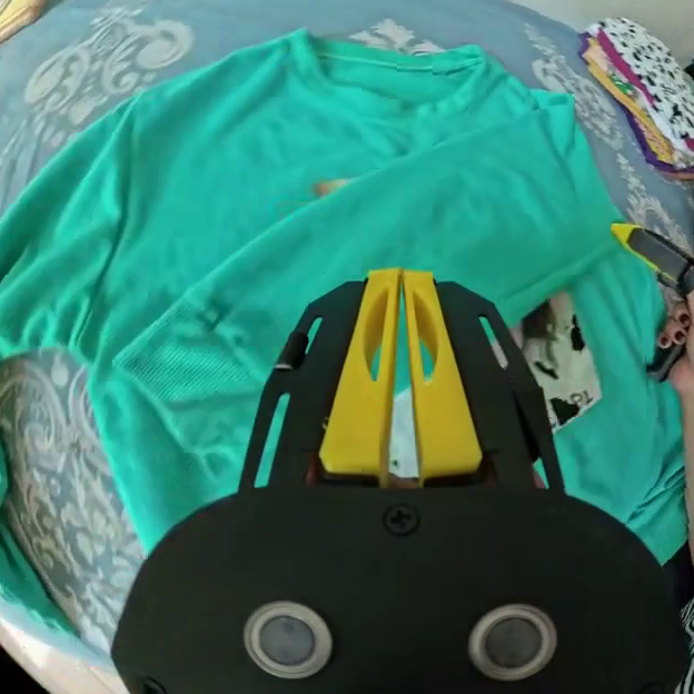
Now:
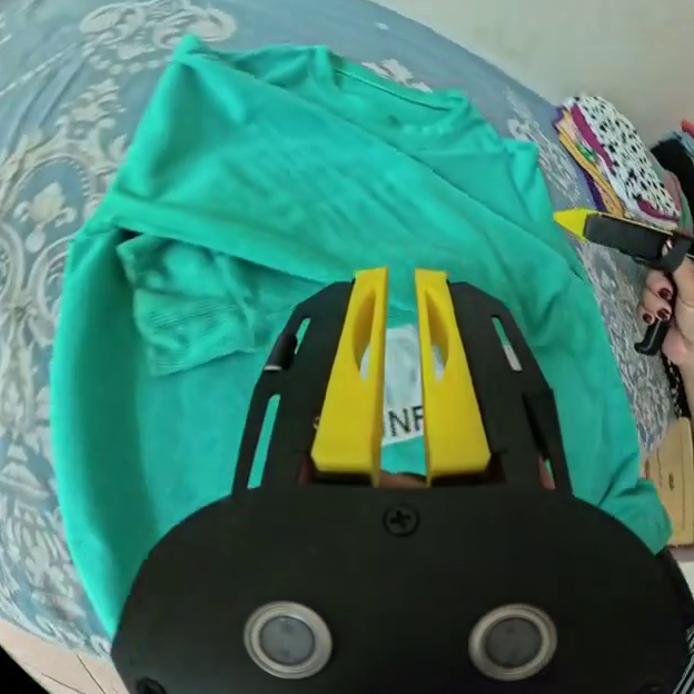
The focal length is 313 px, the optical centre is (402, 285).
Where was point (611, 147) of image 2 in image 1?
[649, 78]
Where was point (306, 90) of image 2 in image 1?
[291, 96]
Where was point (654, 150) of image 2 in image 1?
[690, 71]
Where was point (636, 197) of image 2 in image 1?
[684, 136]
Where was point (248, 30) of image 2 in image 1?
[208, 35]
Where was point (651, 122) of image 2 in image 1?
[683, 33]
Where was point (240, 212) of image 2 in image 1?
[253, 292]
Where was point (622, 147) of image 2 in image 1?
[660, 77]
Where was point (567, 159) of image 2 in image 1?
[603, 95]
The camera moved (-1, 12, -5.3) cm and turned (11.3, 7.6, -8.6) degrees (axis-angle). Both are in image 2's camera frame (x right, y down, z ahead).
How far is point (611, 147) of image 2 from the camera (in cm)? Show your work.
In image 1: (649, 78)
Lens distortion: too large to triangulate
Depth ≈ 91.4 cm
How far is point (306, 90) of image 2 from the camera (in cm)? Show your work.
In image 1: (291, 96)
Lens distortion: too large to triangulate
Depth ≈ 47.3 cm
